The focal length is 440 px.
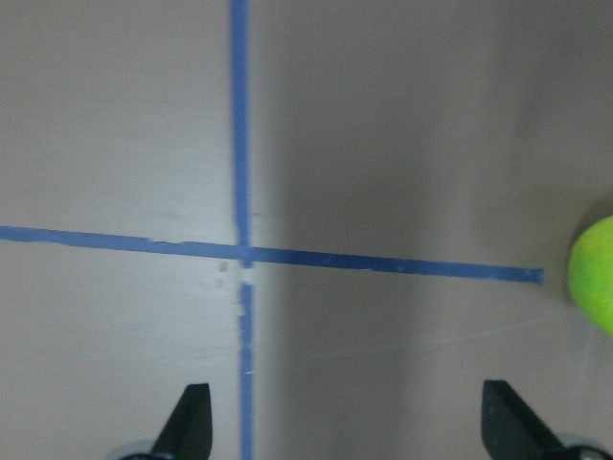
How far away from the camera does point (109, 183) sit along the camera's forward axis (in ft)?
0.945

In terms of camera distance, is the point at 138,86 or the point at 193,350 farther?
the point at 193,350

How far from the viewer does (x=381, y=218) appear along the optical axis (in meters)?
0.286

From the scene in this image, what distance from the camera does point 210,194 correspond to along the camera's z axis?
0.287 m

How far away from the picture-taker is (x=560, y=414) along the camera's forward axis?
1.048 ft

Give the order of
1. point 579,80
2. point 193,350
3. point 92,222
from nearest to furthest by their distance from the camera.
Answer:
point 579,80 → point 92,222 → point 193,350

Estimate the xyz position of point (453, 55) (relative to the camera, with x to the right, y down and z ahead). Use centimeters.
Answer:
(8.4, -10.2, 25.7)

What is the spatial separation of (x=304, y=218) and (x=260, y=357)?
0.108m

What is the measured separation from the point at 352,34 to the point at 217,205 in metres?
0.132

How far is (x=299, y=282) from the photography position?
0.301 metres

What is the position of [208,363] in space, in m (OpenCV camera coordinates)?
(-0.073, 0.096, 0.322)

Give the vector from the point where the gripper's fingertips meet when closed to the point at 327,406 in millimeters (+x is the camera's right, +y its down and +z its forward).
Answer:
(1, 72, 167)

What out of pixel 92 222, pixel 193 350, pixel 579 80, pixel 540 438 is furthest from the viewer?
pixel 193 350

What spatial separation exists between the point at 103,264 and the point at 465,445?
29.2cm

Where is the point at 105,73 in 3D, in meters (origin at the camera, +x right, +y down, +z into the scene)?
(-0.123, -0.096, 0.269)

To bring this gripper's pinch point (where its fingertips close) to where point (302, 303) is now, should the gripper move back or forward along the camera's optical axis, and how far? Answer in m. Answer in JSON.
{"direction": "forward", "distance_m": 0.145}

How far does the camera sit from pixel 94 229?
29.7 cm

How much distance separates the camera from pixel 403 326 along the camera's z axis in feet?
1.005

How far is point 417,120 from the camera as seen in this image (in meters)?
0.268

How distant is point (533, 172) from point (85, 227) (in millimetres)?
290

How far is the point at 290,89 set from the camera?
26.7cm

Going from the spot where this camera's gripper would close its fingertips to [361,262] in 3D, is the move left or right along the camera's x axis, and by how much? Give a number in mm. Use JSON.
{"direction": "right", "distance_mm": 22}

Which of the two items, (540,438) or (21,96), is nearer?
(540,438)

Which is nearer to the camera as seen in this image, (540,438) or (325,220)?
(540,438)

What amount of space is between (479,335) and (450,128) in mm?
142

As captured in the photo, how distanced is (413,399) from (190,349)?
0.542 feet

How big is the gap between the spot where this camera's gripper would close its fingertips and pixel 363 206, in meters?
0.146
